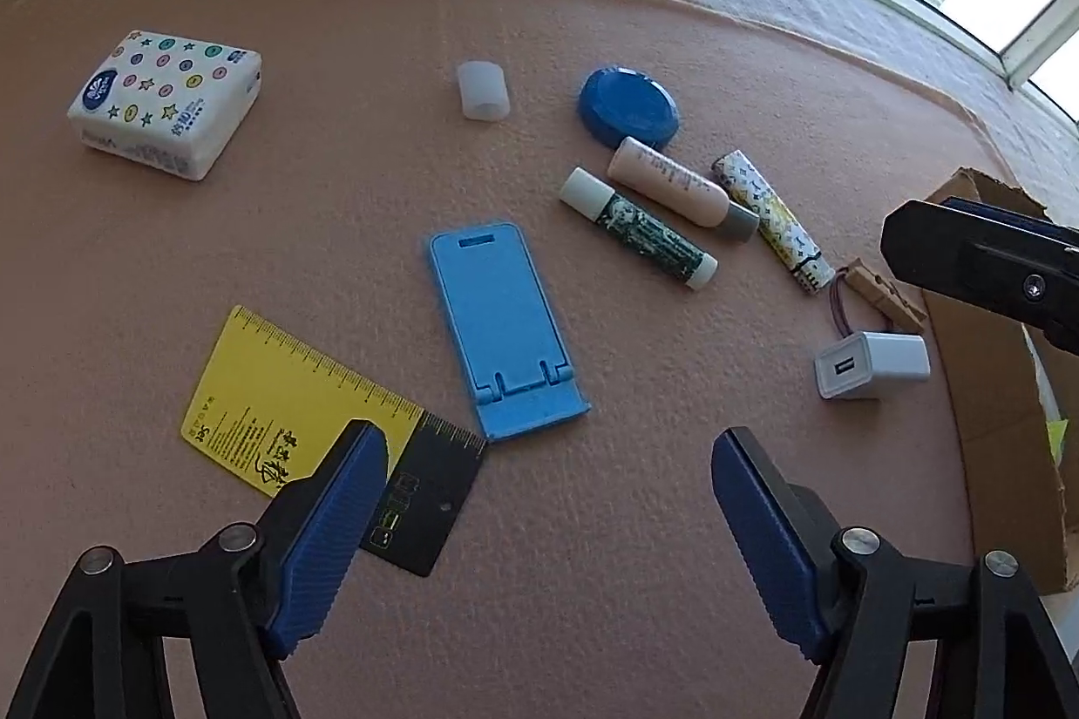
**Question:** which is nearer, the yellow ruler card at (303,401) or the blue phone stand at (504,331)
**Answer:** yellow ruler card

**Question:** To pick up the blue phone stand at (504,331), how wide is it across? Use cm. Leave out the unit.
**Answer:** 3.7

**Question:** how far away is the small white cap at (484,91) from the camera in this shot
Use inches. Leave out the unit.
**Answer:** 8.8

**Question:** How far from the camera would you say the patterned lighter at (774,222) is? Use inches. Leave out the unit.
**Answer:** 9.6

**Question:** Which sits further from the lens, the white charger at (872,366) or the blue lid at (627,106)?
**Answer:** blue lid

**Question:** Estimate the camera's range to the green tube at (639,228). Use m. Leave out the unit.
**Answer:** 0.211

